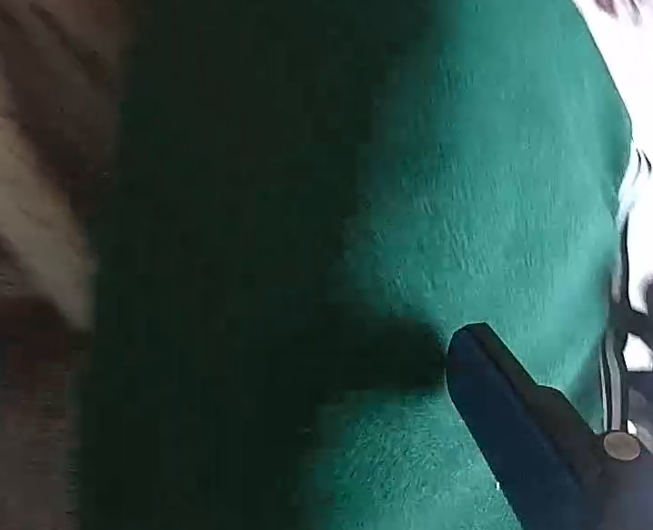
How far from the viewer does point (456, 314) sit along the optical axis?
4.69 inches

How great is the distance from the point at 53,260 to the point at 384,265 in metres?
0.089

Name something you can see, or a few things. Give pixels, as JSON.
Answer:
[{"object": "dark green garment", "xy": [348, 138]}]

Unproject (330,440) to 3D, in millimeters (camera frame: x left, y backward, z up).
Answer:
(-2, -102, -33)

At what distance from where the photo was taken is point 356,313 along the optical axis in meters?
0.104

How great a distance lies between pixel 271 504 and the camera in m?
0.098

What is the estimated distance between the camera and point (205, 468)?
10.0cm

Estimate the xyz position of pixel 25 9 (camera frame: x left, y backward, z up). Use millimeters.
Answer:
(86, -133, 73)

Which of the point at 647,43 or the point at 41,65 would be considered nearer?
the point at 41,65

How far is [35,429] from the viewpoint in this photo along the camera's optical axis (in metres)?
0.141

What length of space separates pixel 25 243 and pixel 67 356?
36 mm

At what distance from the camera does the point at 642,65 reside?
606 mm

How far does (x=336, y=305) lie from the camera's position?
0.103 m

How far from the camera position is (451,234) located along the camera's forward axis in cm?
11.6

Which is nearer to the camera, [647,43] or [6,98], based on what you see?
[6,98]

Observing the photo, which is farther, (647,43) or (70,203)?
(647,43)

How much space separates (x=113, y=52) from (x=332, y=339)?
0.115m
